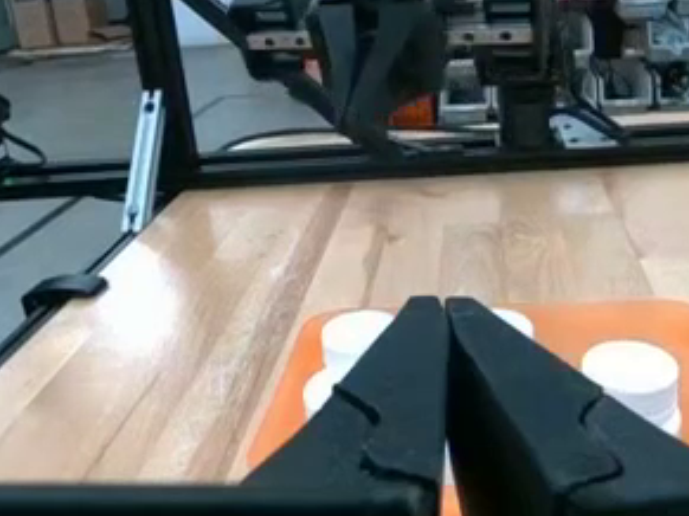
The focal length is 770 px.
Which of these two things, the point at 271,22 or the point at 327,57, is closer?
the point at 327,57

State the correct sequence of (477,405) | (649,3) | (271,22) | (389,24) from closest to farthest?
(477,405) < (389,24) < (271,22) < (649,3)

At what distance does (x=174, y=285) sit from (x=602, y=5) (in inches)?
81.69

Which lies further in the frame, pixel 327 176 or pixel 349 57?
pixel 327 176

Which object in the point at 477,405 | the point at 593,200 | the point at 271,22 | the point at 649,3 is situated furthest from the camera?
the point at 649,3

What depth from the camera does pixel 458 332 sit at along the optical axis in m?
0.09

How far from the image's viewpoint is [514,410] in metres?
0.07

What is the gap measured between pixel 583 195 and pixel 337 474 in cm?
64.2

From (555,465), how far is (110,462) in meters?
0.38

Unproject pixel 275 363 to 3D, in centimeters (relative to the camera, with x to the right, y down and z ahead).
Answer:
(-4.1, 6.3, 47.3)

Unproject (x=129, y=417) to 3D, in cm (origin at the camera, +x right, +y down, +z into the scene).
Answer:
(-12.0, 8.8, 43.7)

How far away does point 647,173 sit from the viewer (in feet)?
2.27

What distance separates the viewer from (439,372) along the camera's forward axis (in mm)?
79

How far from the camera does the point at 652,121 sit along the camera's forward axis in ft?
2.57

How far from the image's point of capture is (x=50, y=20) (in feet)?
15.25

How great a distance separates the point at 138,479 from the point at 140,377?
0.299 feet

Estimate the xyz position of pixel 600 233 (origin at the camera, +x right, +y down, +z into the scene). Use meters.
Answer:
(0.197, -0.020, 0.587)

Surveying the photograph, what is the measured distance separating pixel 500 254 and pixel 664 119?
1.125ft

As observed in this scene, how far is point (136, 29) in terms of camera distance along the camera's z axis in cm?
73.2

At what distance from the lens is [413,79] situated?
41.6 cm

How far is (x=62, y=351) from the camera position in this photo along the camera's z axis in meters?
0.52

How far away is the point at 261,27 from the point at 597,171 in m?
0.39
